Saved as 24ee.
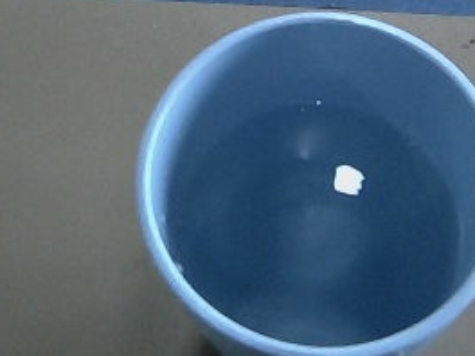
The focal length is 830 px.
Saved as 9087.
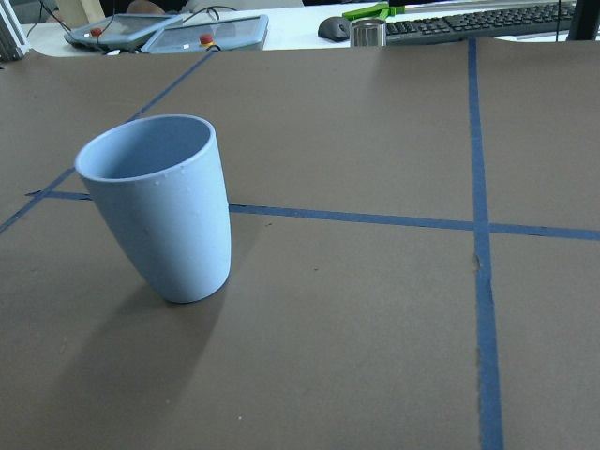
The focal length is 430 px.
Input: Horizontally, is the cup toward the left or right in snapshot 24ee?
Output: right
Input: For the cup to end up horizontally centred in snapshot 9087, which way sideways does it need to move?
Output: right
